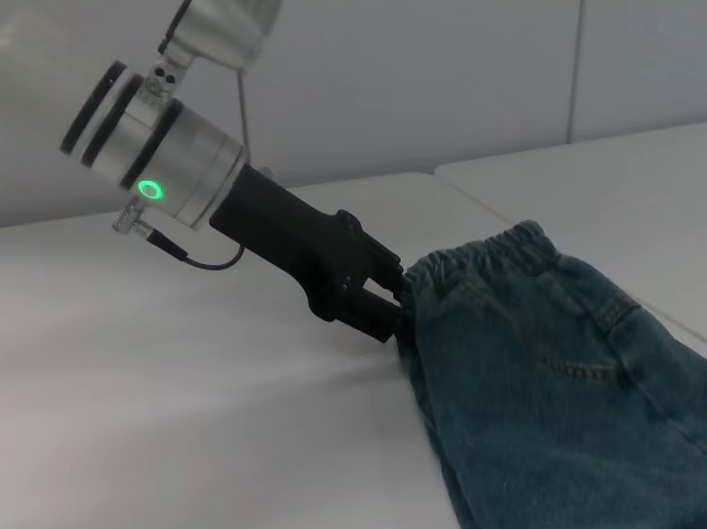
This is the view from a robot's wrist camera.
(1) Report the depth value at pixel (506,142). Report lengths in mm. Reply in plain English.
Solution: Close to 843 millimetres.
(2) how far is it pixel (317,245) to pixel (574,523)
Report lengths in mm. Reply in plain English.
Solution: My estimate is 201 millimetres.
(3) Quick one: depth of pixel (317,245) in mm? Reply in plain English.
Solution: 446 millimetres or so.
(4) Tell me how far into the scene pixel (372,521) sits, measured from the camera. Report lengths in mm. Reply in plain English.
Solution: 357 millimetres, roughly.
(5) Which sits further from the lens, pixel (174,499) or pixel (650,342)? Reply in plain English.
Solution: Pixel (650,342) is the more distant one.
